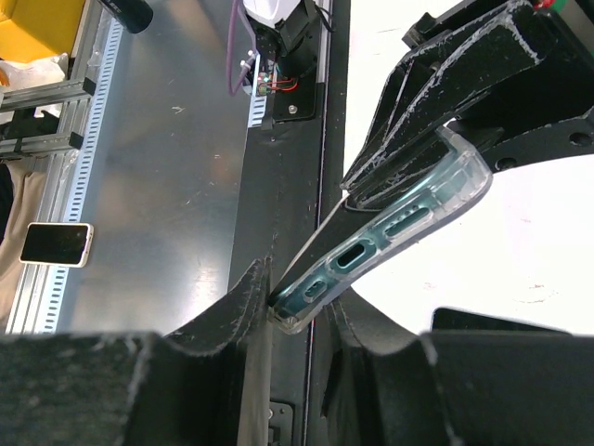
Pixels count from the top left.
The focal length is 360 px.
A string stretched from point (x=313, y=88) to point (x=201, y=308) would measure 372 millimetres.
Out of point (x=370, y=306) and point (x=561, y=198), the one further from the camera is point (x=561, y=198).
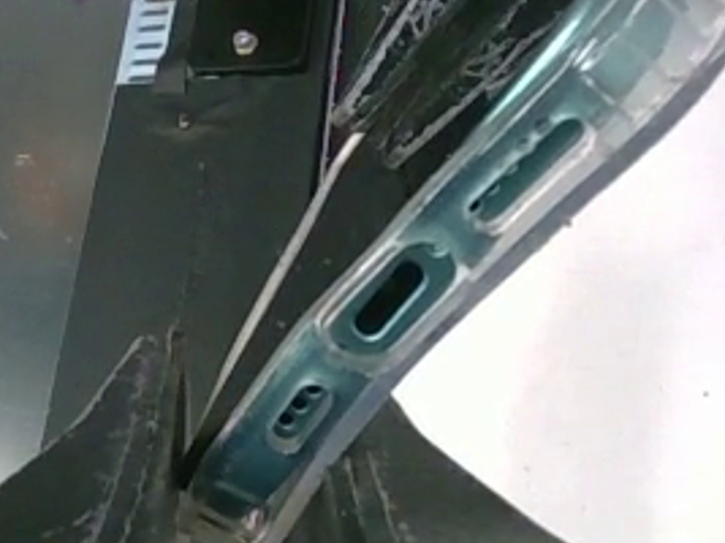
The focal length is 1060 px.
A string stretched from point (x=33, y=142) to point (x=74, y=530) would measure 546 millimetres.
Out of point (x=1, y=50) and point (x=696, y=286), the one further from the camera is point (x=1, y=50).
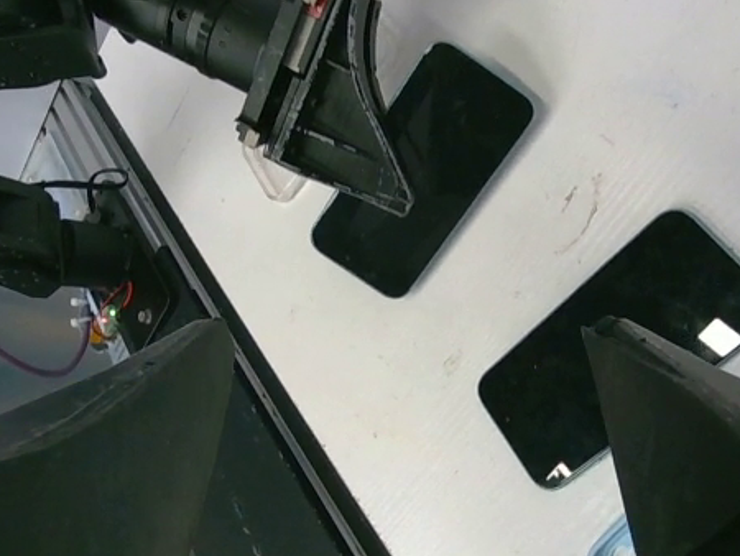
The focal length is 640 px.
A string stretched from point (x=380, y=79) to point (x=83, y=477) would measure 394 millimetres.
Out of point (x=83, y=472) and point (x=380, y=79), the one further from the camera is point (x=380, y=79).
